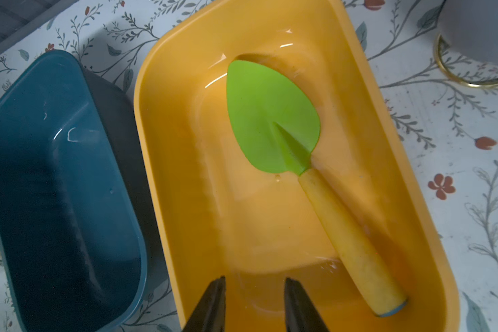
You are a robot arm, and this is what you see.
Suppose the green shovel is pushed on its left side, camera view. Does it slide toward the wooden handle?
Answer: Yes
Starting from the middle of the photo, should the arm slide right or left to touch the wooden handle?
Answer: Right
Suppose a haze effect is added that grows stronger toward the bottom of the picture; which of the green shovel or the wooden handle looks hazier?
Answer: The wooden handle
